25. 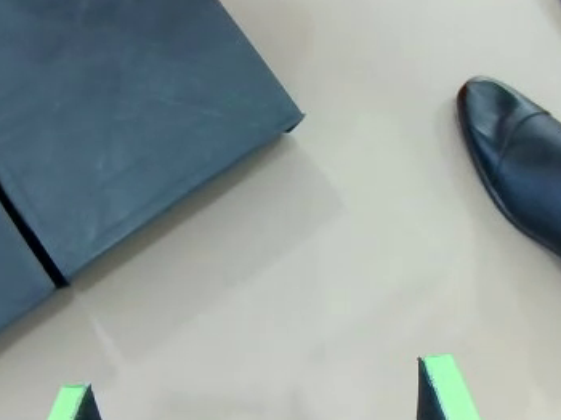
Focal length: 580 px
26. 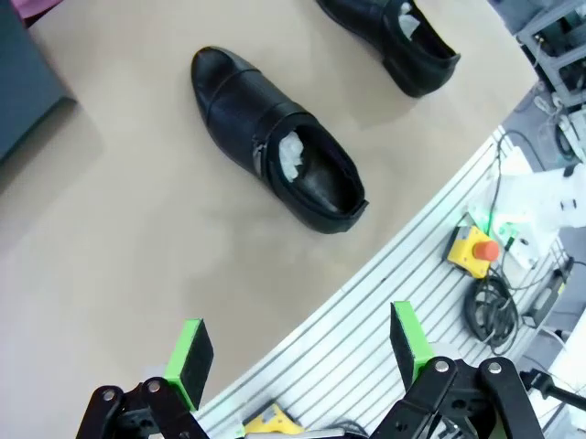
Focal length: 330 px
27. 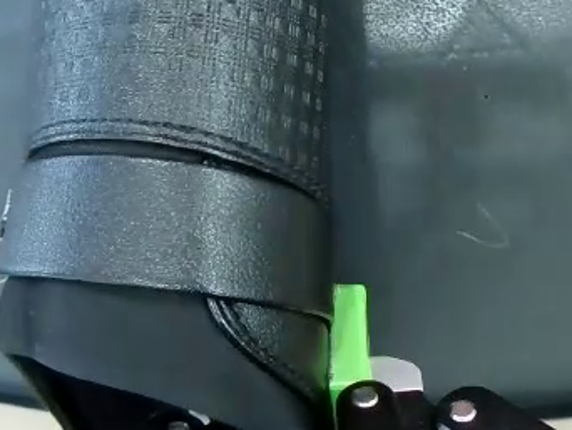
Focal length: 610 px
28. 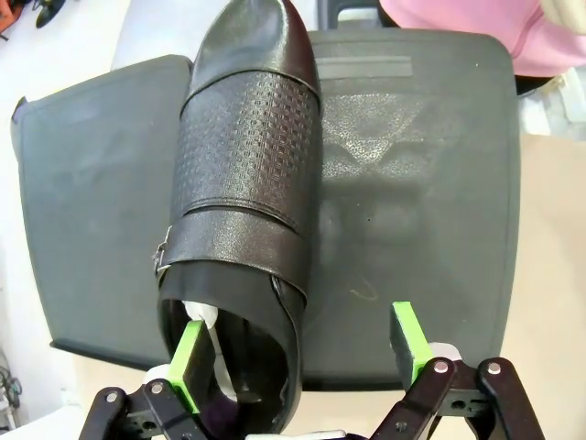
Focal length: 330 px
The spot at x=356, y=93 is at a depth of 19 cm.
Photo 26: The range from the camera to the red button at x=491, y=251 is 51 cm.
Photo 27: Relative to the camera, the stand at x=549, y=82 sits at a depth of 19 cm.
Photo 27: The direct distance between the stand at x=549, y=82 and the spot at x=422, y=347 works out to 11 cm.
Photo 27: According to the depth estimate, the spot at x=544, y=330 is 21 cm from the camera.
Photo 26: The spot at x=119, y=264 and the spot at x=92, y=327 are 9 cm apart.
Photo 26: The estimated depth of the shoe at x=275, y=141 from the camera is 31 cm.
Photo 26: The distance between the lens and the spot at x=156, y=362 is 36 cm.
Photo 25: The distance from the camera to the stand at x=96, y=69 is 41 cm.
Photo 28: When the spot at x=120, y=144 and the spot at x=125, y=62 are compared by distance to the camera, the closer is the spot at x=120, y=144.
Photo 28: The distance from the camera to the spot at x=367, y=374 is 22 cm.
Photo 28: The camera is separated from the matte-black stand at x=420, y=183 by 19 cm.
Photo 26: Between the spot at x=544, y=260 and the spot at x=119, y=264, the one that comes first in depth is the spot at x=119, y=264.
